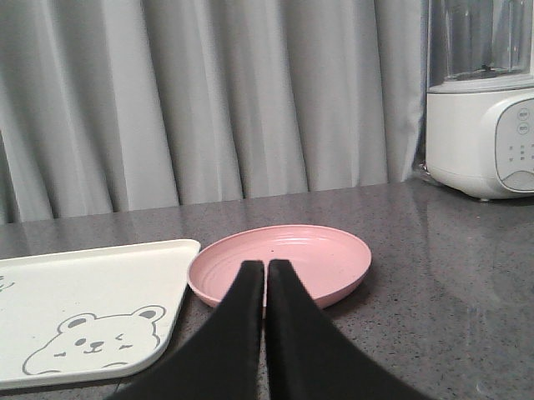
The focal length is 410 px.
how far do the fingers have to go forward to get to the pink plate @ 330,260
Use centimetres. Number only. 31.6
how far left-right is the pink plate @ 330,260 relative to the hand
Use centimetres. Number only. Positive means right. +7.7
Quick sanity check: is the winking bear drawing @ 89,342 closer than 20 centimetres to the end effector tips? no
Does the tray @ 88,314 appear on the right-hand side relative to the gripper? no
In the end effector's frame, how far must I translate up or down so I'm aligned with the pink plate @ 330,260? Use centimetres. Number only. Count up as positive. -18.2
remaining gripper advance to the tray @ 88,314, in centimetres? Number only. 25.3
